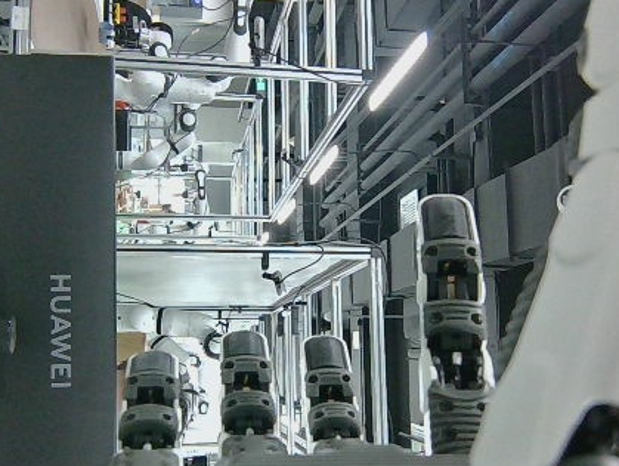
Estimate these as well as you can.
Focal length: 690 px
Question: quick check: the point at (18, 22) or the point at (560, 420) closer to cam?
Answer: point at (560, 420)

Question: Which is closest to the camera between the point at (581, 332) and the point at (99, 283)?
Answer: point at (581, 332)

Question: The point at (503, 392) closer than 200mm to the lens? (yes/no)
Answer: Yes

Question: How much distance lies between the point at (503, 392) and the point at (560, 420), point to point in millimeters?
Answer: 10

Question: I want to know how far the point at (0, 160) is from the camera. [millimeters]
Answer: 647

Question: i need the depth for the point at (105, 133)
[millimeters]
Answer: 666

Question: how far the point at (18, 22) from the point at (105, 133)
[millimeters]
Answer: 1794

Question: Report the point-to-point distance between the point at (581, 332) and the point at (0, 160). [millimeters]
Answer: 658

